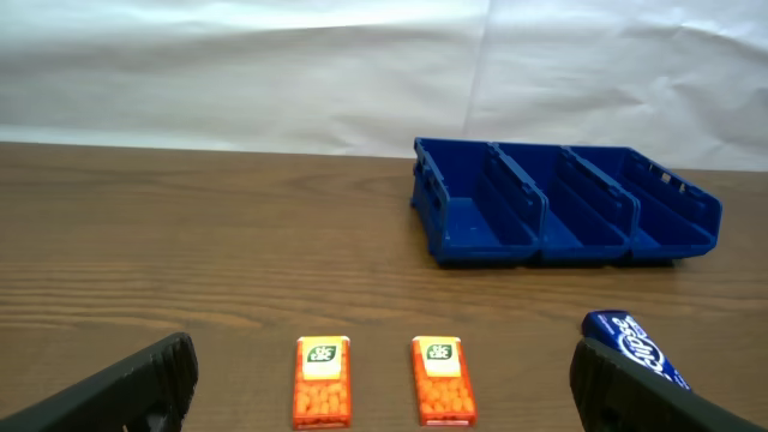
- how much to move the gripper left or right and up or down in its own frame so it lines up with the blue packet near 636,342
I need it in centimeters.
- 19.0cm right and 14.4cm down
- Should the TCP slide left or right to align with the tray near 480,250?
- right
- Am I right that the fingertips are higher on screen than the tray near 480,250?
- no
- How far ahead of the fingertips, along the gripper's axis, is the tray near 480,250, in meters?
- 0.251m
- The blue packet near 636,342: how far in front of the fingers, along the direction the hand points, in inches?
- 6.4in
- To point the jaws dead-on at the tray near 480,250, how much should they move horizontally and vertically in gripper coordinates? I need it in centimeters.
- 8.3cm right and 11.9cm down
